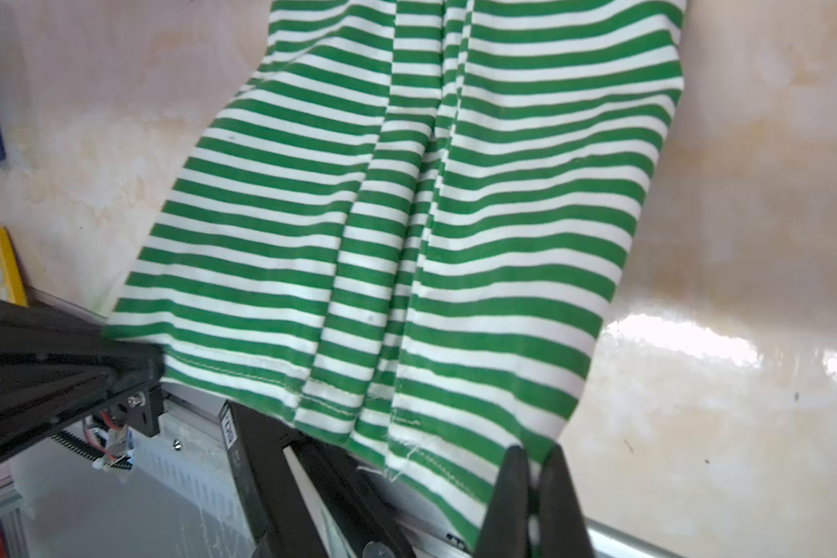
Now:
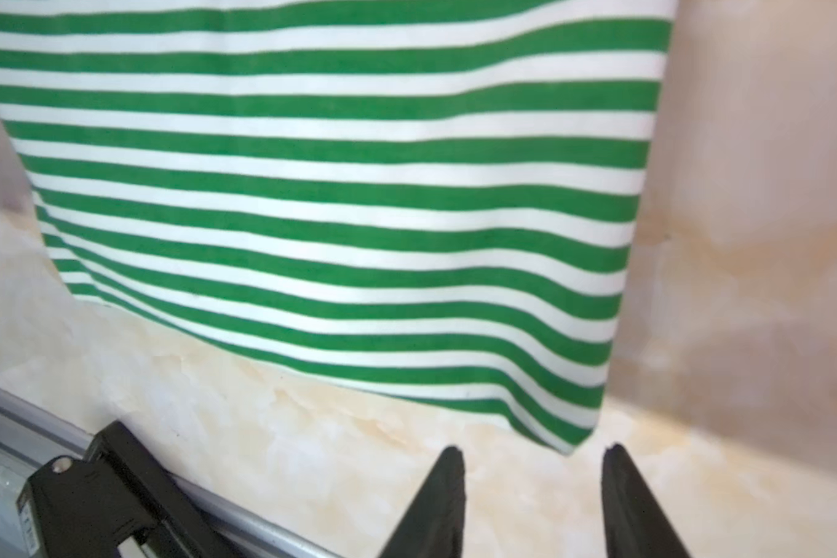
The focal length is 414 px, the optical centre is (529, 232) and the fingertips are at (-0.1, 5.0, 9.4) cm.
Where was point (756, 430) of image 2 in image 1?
[732, 281]
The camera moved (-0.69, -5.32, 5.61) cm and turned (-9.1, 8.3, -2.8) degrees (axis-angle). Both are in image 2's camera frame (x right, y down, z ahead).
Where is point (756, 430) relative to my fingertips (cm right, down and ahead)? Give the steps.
Same point in image 1: (732, 281)
Lens distortion: small
Corrected for the turn = (732, 281) rotated by (9.1, -8.3, 2.8) degrees = (660, 222)
Parallax in y = 222 - 430 = -208 px
Pixels from centre = 222 - 232 = -10 px
Depth = (focal length · move down - pixels from centre · move ahead) / parallax = (414 · (-5.32) - (-10) · 5.61) / (-208) = (-2202.48 - (-56.1)) / (-208) = -2146.38 / (-208) = 10.3 cm
Right of the camera ≈ 5.7 cm
Down from the camera ≈ 4.6 cm
Offset = (right, down, depth) - fingertips = (5.7, 4.6, 10.3) - (-0.1, 5.0, 9.4) = (5.8, -0.4, 0.9) cm
If I closed now, would that point be between the fingertips? no
